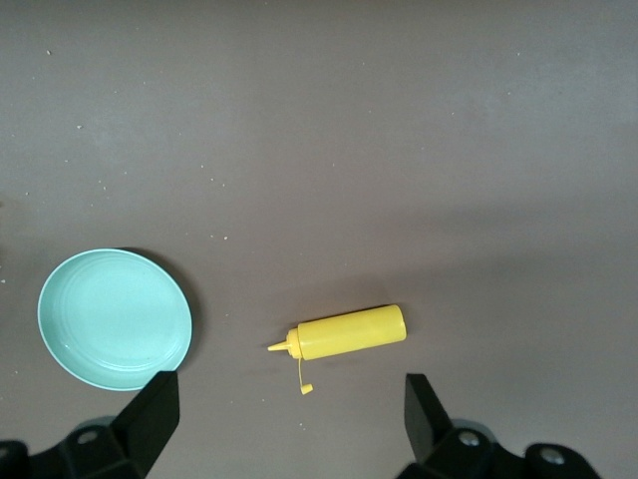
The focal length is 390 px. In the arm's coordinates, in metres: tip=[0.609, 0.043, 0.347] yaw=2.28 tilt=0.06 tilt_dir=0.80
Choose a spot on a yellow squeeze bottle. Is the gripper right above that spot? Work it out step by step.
Yellow squeeze bottle: at (377, 326)
Going straight down, the gripper lands at: (308, 239)
Offset right in the picture: about 0.086 m
Offset up in the picture: about -0.108 m
Picture right, in the arm's axes = (cos(yaw), sin(yaw)) = (cos(2.28), sin(2.28)) = (-0.651, 0.759)
Picture up, in the arm's axes = (-sin(yaw), cos(yaw)) = (-0.759, -0.651)
Move = offset right * picture right + offset up * picture up = 0.086 * (-0.651, 0.759) + (-0.108) * (-0.759, -0.651) = (0.026, 0.136) m
Goal = tip + move = (0.609, 0.043) + (0.026, 0.136) = (0.635, 0.179) m
Distance to move = sqrt(0.026^2 + 0.136^2) = 0.138 m
Lined up (within 0.02 m)? 0.138 >= 0.02, so no
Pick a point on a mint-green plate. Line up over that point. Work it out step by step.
Mint-green plate: at (114, 314)
Going straight down, the gripper lands at: (308, 239)
Offset right in the picture: about -0.266 m
Offset up in the picture: about -0.098 m
Picture right, in the arm's axes = (cos(yaw), sin(yaw)) = (cos(2.28), sin(2.28)) = (-0.651, 0.759)
Picture up, in the arm's axes = (-sin(yaw), cos(yaw)) = (-0.759, -0.651)
Move = offset right * picture right + offset up * picture up = -0.266 * (-0.651, 0.759) + (-0.098) * (-0.759, -0.651) = (0.248, -0.138) m
Goal = tip + move = (0.609, 0.043) + (0.248, -0.138) = (0.857, -0.095) m
Distance to move = sqrt(0.248^2 + (-0.138)^2) = 0.284 m
Lined up already (within 0.02 m)? 0.284 >= 0.02, so no
